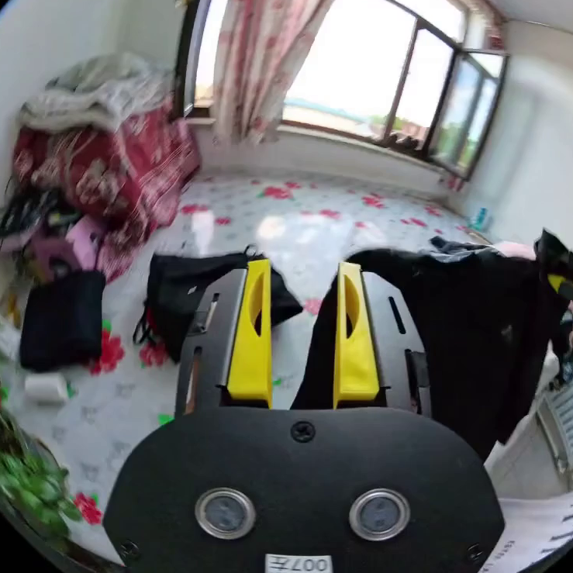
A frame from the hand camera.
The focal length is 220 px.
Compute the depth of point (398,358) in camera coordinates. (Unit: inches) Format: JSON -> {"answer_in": 2.8}
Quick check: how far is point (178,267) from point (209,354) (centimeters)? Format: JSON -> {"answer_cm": 54.5}
